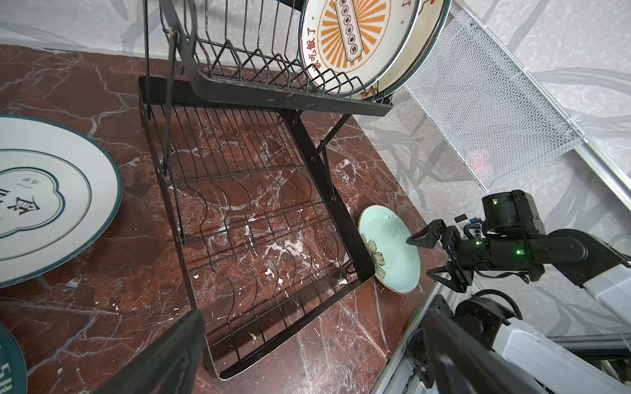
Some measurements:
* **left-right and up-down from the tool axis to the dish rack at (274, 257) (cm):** left: 6.9 / down: 17.8
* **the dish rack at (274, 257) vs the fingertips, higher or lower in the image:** higher
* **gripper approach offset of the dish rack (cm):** 23.9
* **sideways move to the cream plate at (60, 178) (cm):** left: 32.3
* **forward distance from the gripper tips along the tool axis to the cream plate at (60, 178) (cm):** 19.8
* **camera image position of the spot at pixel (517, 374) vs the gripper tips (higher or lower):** lower
